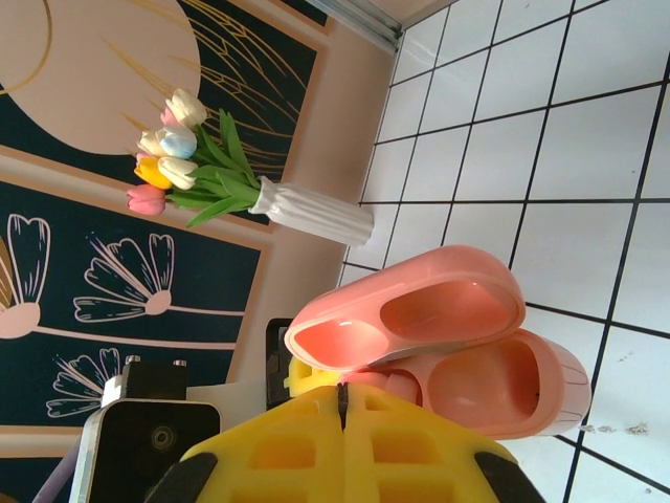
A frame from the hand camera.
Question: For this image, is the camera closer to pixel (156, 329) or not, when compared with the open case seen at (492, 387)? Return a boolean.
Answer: False

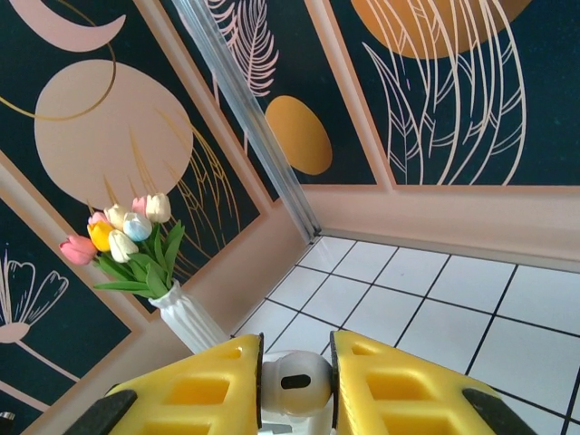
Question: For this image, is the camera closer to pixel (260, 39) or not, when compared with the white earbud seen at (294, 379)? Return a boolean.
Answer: False

